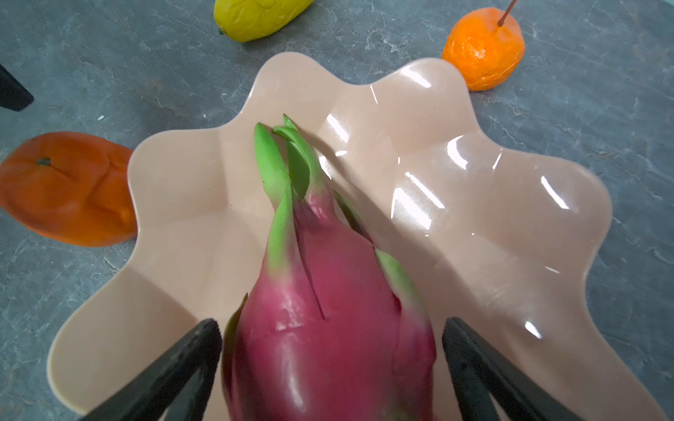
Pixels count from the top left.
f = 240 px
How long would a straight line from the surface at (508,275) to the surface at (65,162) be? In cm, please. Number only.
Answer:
26.3
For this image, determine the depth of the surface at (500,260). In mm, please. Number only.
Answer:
135
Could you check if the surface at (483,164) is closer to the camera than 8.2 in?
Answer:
Yes.
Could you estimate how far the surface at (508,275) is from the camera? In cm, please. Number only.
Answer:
13.0
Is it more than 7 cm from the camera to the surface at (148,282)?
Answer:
Yes.
